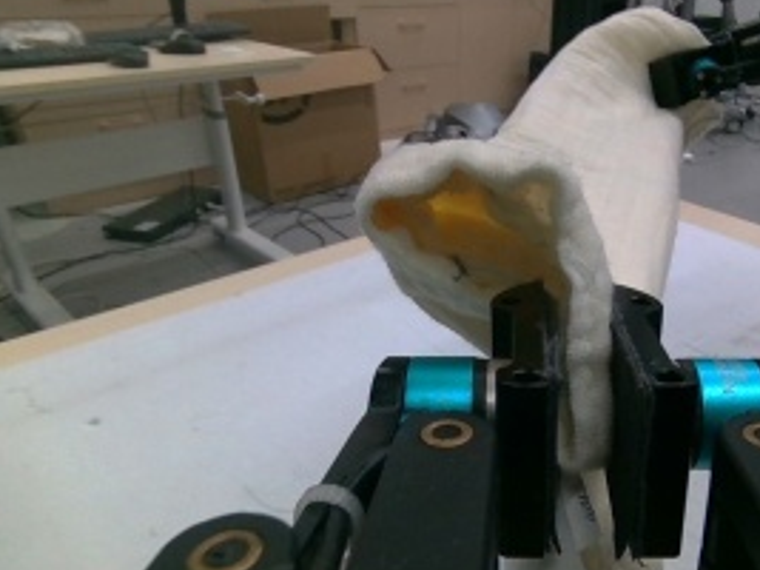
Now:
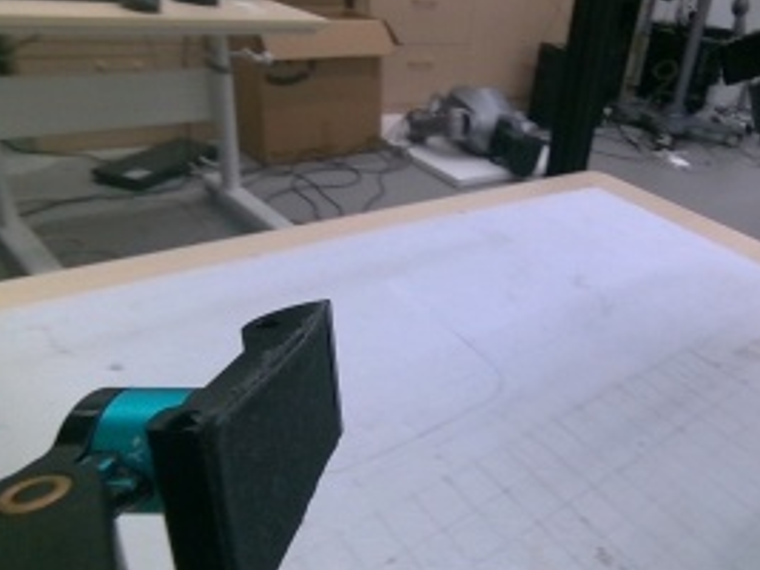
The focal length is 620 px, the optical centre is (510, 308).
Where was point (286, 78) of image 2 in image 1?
[281, 116]
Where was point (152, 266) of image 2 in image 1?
[136, 315]
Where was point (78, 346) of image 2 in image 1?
[57, 404]
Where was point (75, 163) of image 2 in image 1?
[87, 222]
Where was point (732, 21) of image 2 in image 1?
[721, 8]
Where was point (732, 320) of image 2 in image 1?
[730, 308]
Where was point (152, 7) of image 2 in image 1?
[141, 62]
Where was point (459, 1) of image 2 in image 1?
[445, 21]
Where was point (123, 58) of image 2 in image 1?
[123, 115]
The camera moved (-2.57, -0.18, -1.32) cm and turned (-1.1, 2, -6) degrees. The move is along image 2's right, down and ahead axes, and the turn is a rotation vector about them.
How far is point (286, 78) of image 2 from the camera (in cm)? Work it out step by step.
Same point in image 1: (281, 116)
Lens distortion: small
With the camera's turn undone = (281, 116) rotated by (1.1, -2, 6) degrees = (277, 76)
Parallax in x = 277 - 286 = -9 px, too small to triangulate
Depth ≈ 225.4 cm
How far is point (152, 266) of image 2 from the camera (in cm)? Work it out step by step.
Same point in image 1: (136, 315)
Lens distortion: small
With the camera's turn undone = (136, 315) rotated by (1.1, -2, 6) degrees = (108, 262)
Parallax in x = 108 - 152 = -44 px
Pixels from centre = 108 - 510 = -402 px
Depth = (focal length * move right - pixels from centre * move ahead) / parallax = (620 * (-2.57) - (-402) * (-1.32)) / (-44) = (-1593.4 - 530.64) / (-44) = -2124.04 / (-44) = 48.3 cm
